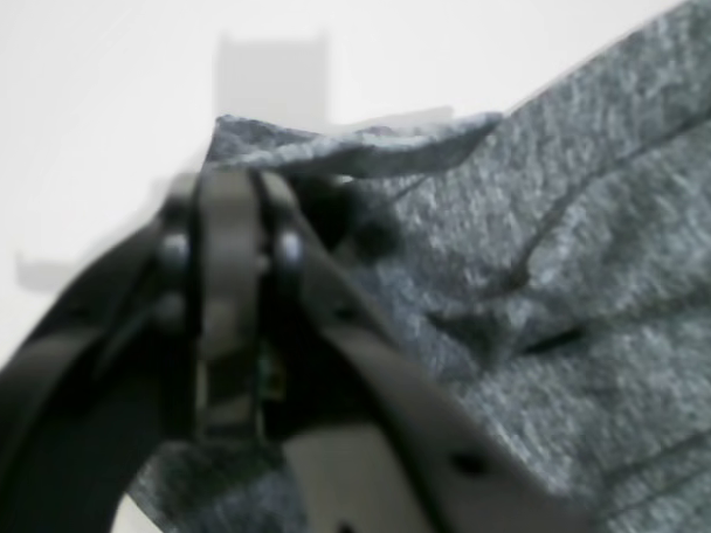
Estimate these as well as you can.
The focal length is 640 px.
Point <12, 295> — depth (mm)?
Approximately 235 mm.
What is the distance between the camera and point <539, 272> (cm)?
The camera is 19 cm from point <539, 272>.
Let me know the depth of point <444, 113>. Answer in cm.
The camera is 20 cm from point <444, 113>.
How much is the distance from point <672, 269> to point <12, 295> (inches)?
Best guess: 9 in.
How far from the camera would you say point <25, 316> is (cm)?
I'd estimate 23 cm.
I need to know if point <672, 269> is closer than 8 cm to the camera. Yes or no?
no
